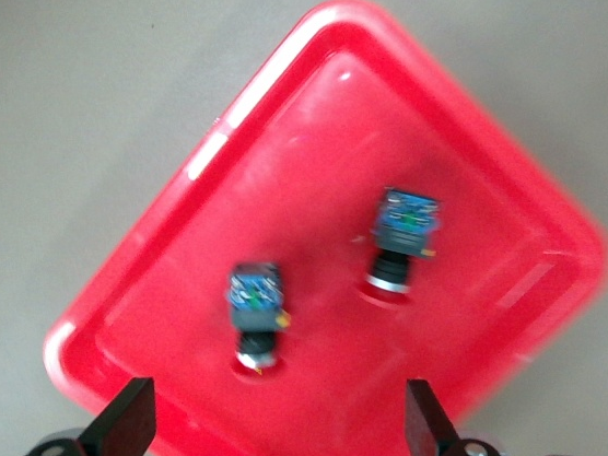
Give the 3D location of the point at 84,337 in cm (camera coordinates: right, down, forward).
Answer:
(-16.0, 8.0, 30.9)

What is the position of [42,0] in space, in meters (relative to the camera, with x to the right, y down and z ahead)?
(-0.166, -0.144, 0.268)

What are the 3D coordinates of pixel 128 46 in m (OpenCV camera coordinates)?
(-0.114, -0.118, 0.274)

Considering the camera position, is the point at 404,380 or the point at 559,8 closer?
the point at 559,8

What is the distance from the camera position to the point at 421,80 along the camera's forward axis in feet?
0.830

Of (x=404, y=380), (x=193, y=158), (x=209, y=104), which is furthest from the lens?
(x=404, y=380)

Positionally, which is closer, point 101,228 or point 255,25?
point 255,25

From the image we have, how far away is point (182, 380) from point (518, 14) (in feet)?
1.152

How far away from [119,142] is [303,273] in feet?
0.512

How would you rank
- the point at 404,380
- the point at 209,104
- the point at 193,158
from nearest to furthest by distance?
the point at 193,158, the point at 209,104, the point at 404,380

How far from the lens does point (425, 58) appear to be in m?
0.248

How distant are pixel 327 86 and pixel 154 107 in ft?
0.380

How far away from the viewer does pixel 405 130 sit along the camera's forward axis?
0.284 m

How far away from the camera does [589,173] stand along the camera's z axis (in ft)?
0.963

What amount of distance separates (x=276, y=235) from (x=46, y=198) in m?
0.163

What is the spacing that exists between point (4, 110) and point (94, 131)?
60 mm

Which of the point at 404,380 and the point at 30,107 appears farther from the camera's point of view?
the point at 404,380

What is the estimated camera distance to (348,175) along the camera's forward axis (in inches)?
11.47

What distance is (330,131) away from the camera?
0.933 ft

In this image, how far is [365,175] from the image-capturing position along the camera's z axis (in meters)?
0.291

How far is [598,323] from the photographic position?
1.050 feet

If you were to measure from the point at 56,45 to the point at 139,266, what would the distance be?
0.503 ft

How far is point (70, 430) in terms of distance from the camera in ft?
1.118
